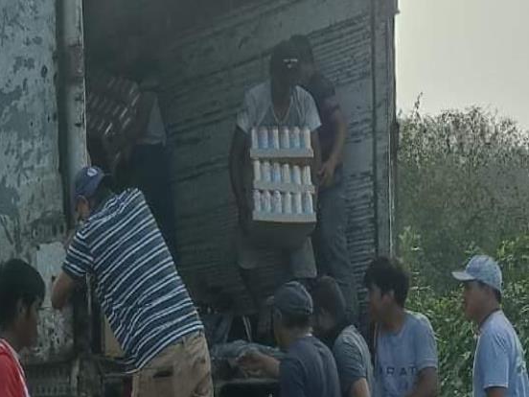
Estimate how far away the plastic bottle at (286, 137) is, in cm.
633.6
